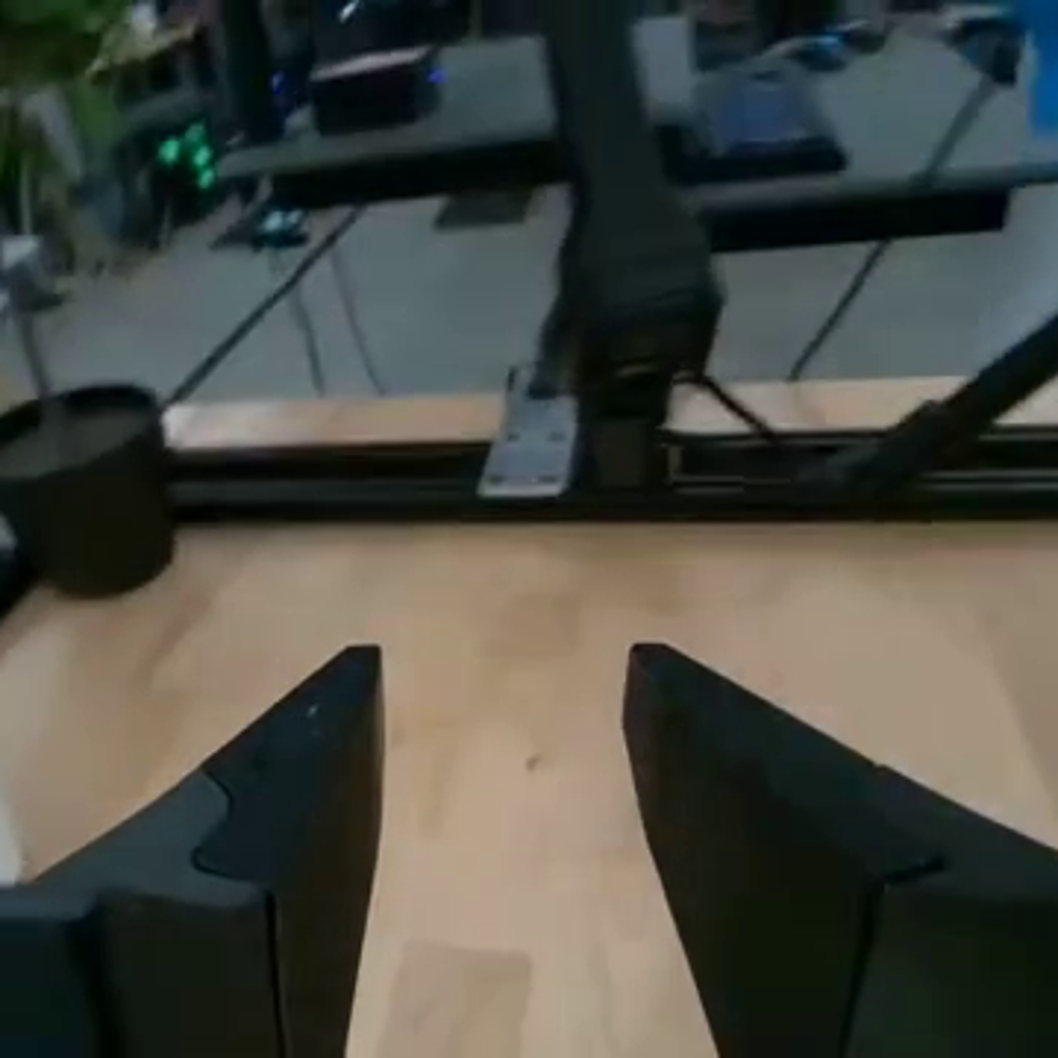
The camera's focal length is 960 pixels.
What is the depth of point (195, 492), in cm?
65.0
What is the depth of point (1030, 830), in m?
0.356
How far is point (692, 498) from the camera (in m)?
0.555
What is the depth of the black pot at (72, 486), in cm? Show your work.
Physical span ≈ 10.9 cm
Opposite edges: (55, 420), (102, 596)
Span in the image = sqrt((102 - 55)^2 + (596 - 420)^2) = 182 px
Distance = focal length * physical span / span in the image = 960 * 10.9 / 182 = 57.5 cm
